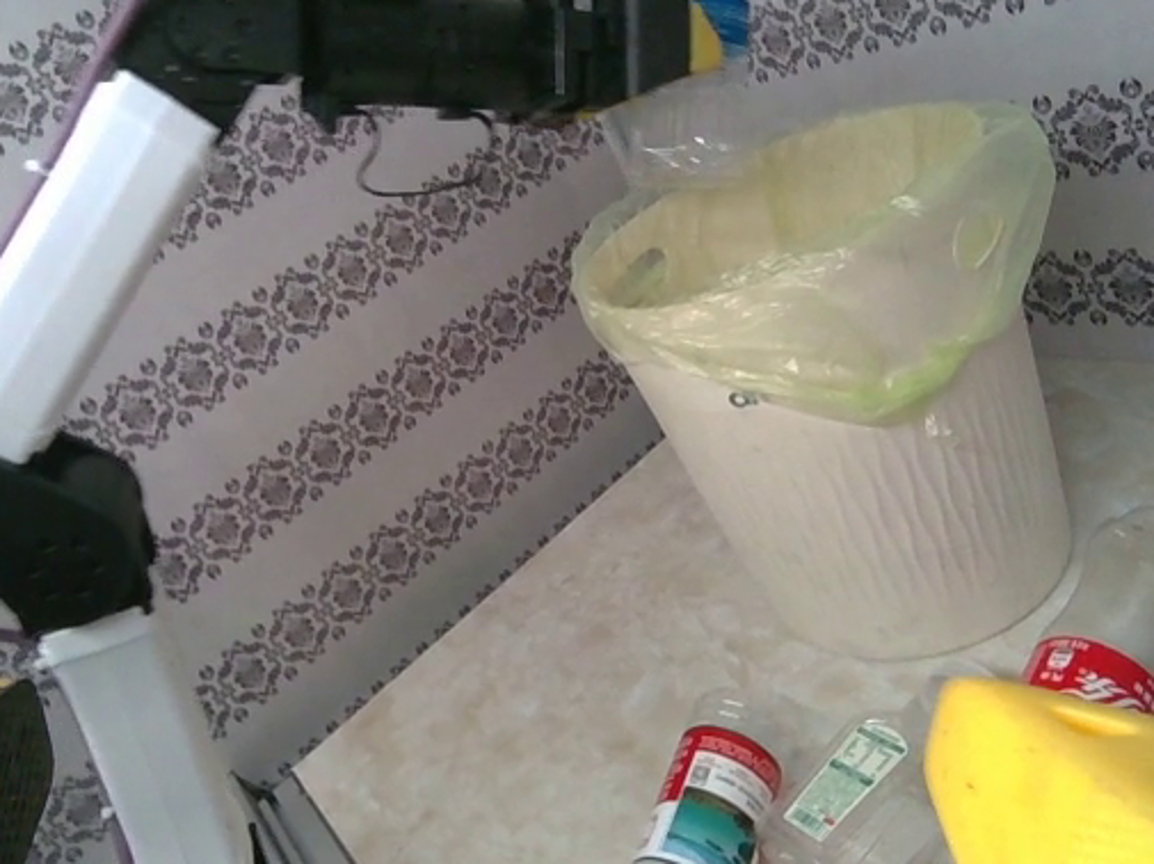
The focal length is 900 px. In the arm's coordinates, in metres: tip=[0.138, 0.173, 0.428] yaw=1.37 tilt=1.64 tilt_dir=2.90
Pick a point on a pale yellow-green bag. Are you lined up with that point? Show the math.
Pale yellow-green bag: pixel (848, 282)
Going straight down, the gripper lands: below the image
Gap right in the image: about 0.142 m
Gap up in the image: about 0.361 m
Image right, in the arm's axes = (cos(yaw), sin(yaw)) = (cos(1.37), sin(1.37)) = (0.199, 0.980)
Image up, in the arm's axes = (-sin(yaw), cos(yaw)) = (-0.980, 0.199)
Move = gap right * image right + gap up * image up = 0.142 * (0.199, 0.980) + 0.361 * (-0.980, 0.199) = (-0.326, 0.211) m
Target = tip + move = (0.138, 0.173) + (-0.326, 0.211) = (-0.188, 0.384) m
Distance to move = sqrt((-0.326)^2 + 0.211^2) = 0.388 m
Lined up (within 0.02 m)? 0.388 >= 0.02, so no
